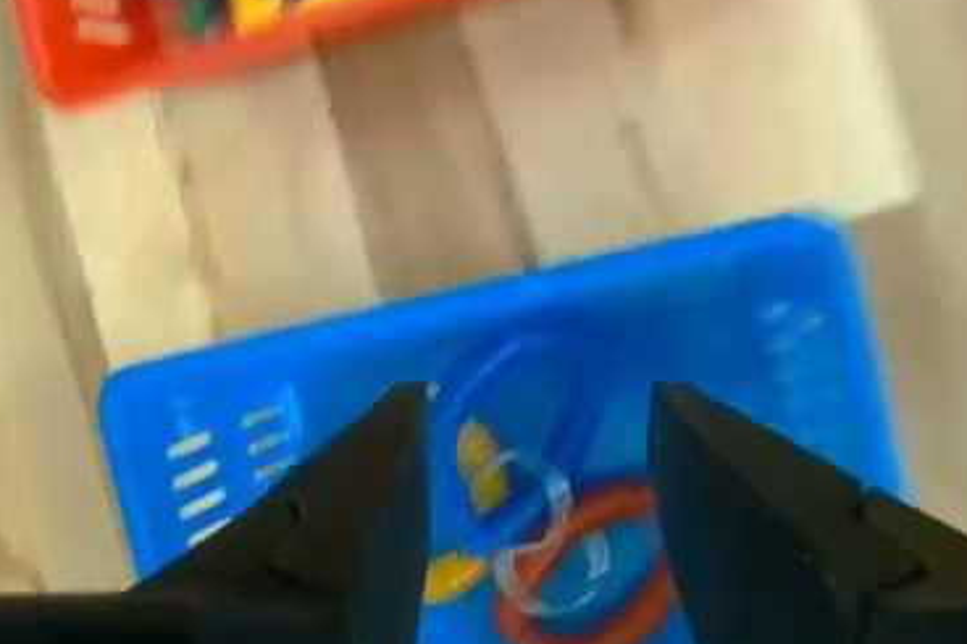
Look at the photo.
what sideways move puts the gripper in line with the blue basket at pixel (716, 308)?
4.7 cm right

With 14 cm more along my pointing direction, would I still be short of the blue basket? (yes/no)
No

